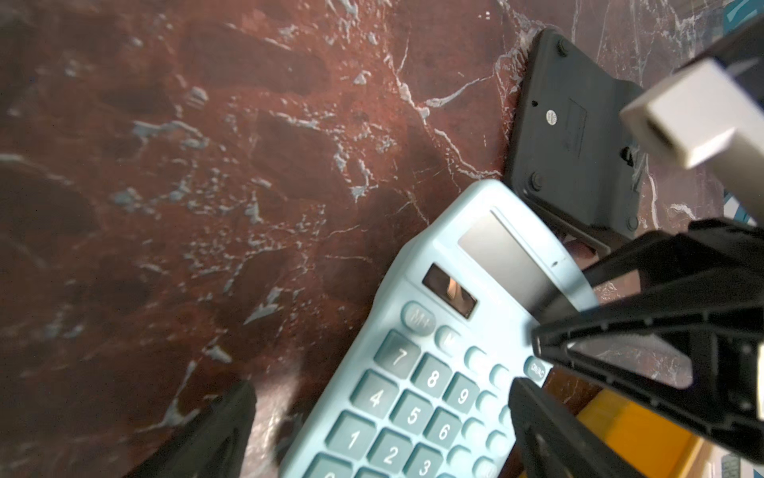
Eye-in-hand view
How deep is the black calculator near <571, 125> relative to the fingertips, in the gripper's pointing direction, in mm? about 132 millimeters
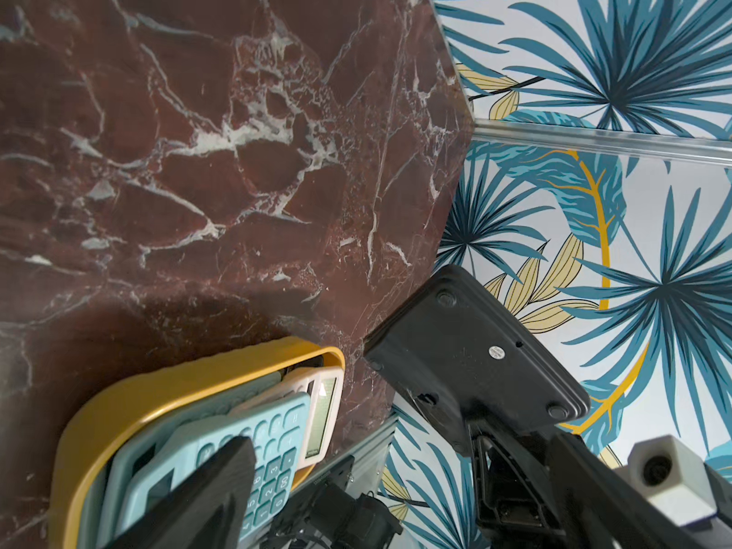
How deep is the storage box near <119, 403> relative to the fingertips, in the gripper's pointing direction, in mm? about 81 millimeters
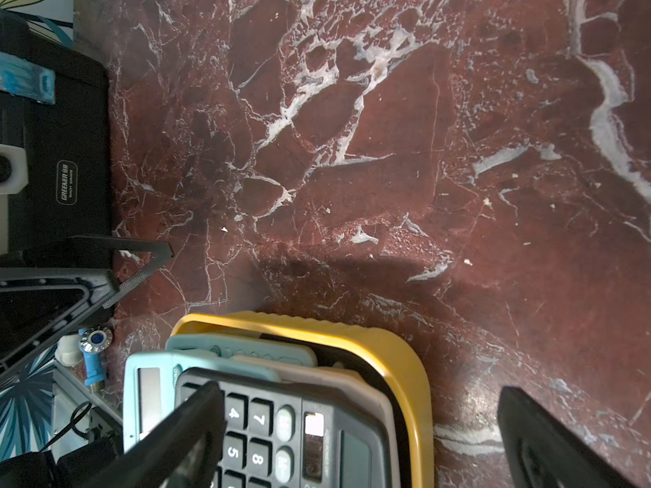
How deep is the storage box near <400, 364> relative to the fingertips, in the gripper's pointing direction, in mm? about 64 millimeters
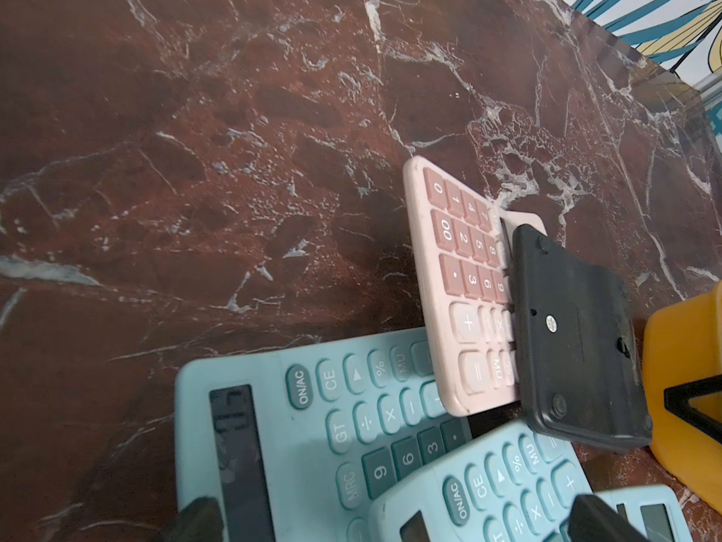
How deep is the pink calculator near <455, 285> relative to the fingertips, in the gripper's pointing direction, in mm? about 94 millimeters
